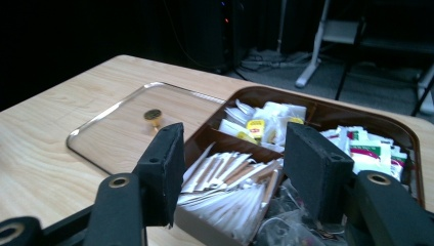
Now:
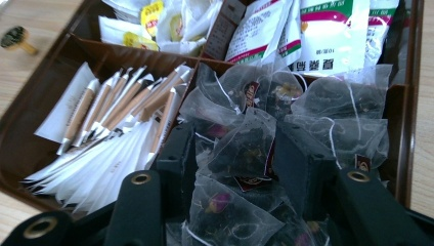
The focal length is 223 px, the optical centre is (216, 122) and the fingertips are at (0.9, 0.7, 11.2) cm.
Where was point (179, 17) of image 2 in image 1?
[275, 132]
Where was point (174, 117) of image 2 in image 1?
[277, 185]
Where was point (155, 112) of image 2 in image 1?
[263, 179]
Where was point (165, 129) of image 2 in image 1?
[272, 191]
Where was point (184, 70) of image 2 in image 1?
[282, 161]
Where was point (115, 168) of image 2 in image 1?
[237, 208]
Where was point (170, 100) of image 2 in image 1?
[274, 176]
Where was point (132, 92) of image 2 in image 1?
[243, 166]
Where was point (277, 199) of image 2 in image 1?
out of view
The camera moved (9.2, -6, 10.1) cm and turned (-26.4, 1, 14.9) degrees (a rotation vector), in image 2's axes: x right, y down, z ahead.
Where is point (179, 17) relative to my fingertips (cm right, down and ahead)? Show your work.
Same point in image 1: (275, 132)
Lens distortion: small
Without the rotation = (275, 132) rotated by (26.4, -1, -14.9) degrees = (263, 7)
Disparity in x = 263 − 179 = 84 px
Pixels from centre = 263 − 216 = 47 px
Depth = (focal length × move right − pixels from centre × move ahead) ÷ disparity = (223 × 9.2 − 47 × 10.1) ÷ 84 = (2051.6 − 474.7) ÷ 84 = 1576.9 ÷ 84 = 18.8 cm
Right of the camera = (x − centre x) × depth ÷ focal length = (179 − 216) × 18.8 ÷ 223 = -3.1 cm
Down from the camera = (y − centre y) × depth ÷ focal length = (17 − 122) × 18.8 ÷ 223 = -8.9 cm
From the fingertips = (right, down, depth) − fingertips = (-3.1, -8.9, 18.8) − (0.9, 0.7, 11.2) = (-4.0, -9.6, 7.6) cm
Would the fingertips close on that exact spot? no
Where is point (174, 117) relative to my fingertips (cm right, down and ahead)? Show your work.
Same point in image 1: (277, 185)
Lens distortion: small
Without the rotation = (277, 185) rotated by (26.4, -1, -14.9) degrees = (273, 64)
Disparity in x = 273 − 174 = 99 px
Pixels from centre = 273 − 216 = 57 px
Depth = (focal length × move right − pixels from centre × move ahead) ÷ disparity = (223 × 9.2 − 57 × 10.1) ÷ 99 = (2051.6 − 575.7) ÷ 99 = 1475.9 ÷ 99 = 14.9 cm
Right of the camera = (x − centre x) × depth ÷ focal length = (174 − 216) × 14.9 ÷ 223 = -2.8 cm
Down from the camera = (y − centre y) × depth ÷ focal length = (117 − 122) × 14.9 ÷ 223 = -0.3 cm
From the fingertips = (right, down, depth) − fingertips = (-2.8, -0.3, 14.9) − (0.9, 0.7, 11.2) = (-3.7, -1.0, 3.7) cm
Would the fingertips close on that exact spot? no
